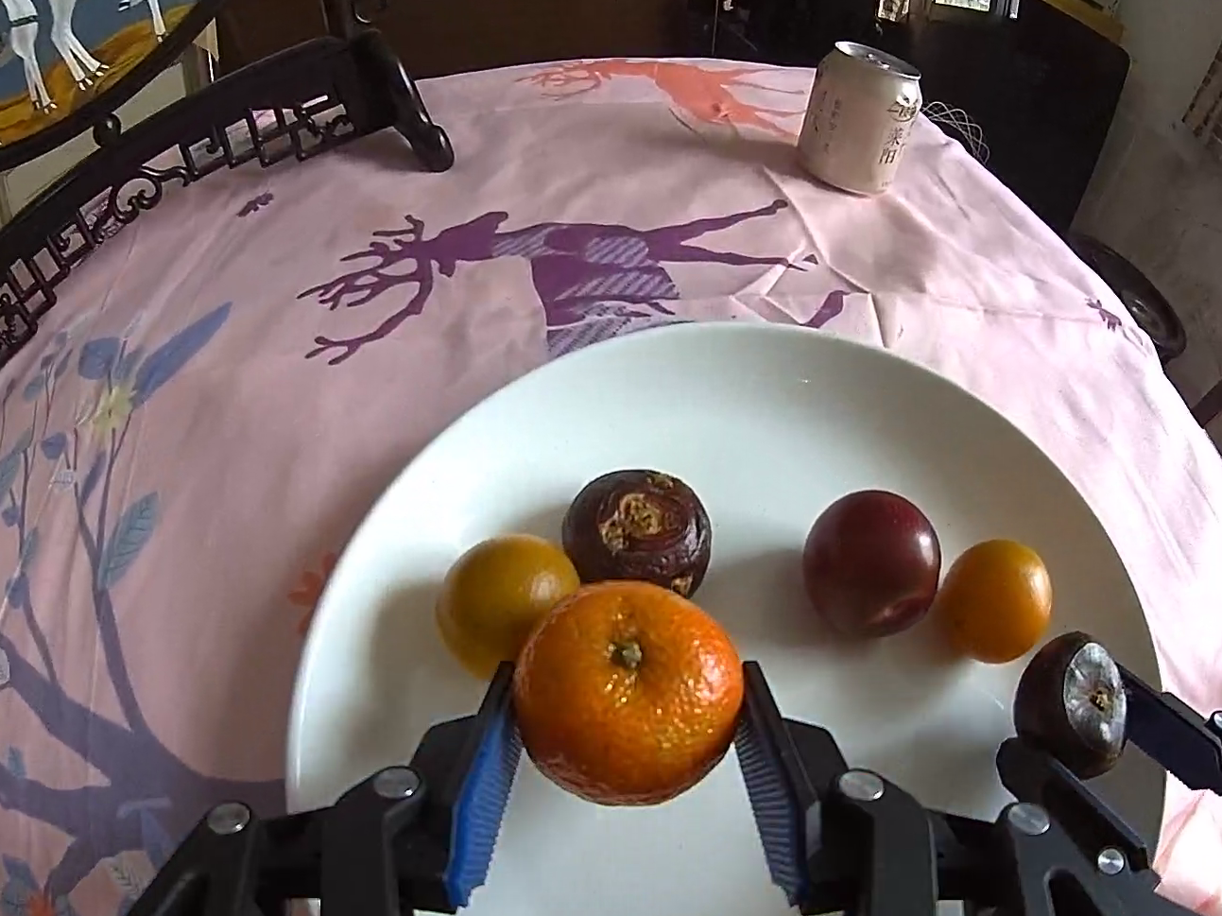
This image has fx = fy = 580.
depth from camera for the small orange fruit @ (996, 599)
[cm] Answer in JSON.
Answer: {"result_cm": 13.7}
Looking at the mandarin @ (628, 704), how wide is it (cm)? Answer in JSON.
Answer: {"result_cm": 4.1}
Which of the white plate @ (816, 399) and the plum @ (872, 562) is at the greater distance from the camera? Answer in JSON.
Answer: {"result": "white plate"}
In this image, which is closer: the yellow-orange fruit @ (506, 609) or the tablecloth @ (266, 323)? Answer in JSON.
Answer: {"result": "yellow-orange fruit"}
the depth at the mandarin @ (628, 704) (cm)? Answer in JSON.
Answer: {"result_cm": 9.4}
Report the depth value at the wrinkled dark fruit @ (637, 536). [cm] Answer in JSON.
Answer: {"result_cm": 14.7}
